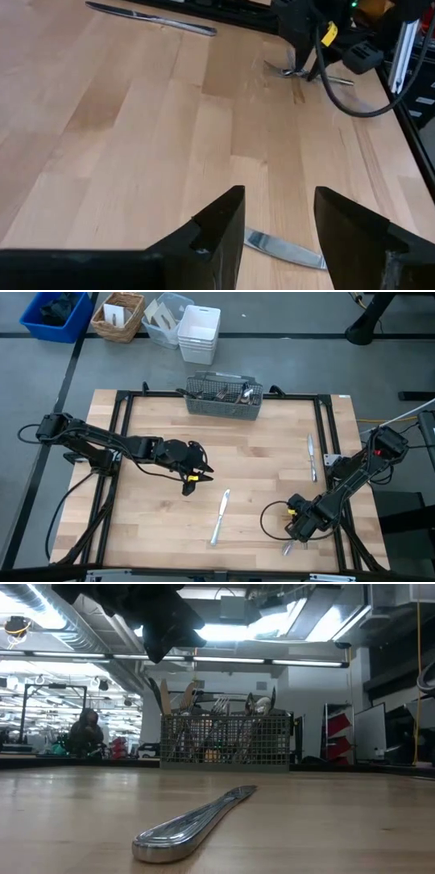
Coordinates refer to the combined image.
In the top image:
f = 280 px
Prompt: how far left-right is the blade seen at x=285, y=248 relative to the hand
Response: Right: 2.9 centimeters

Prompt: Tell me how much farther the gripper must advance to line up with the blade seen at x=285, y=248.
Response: ~13.4 centimeters

